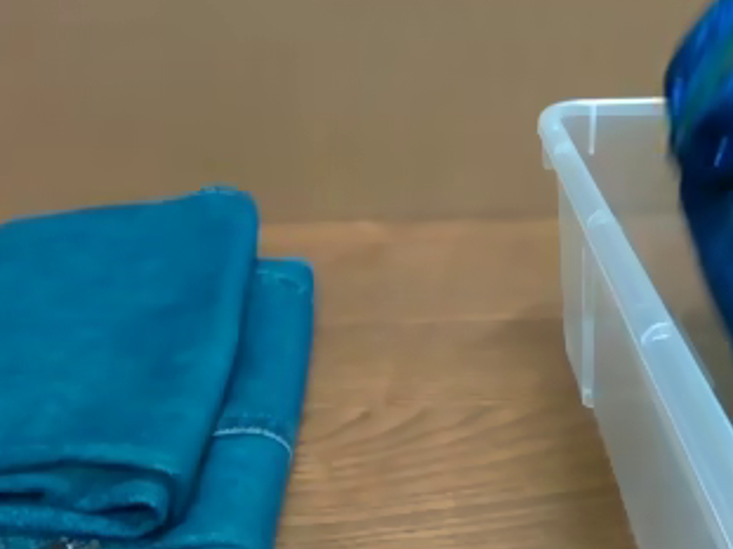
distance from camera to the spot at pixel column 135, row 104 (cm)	60.0
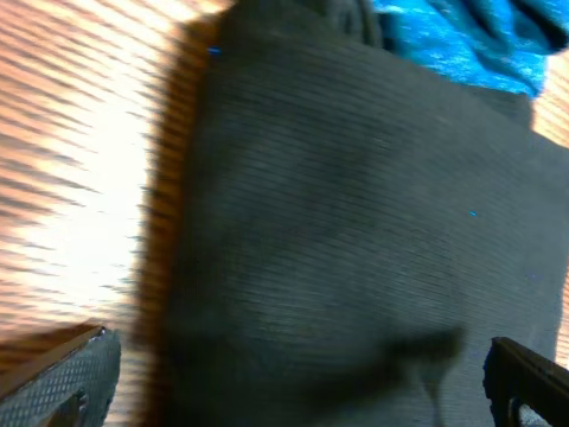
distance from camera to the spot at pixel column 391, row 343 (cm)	9.8
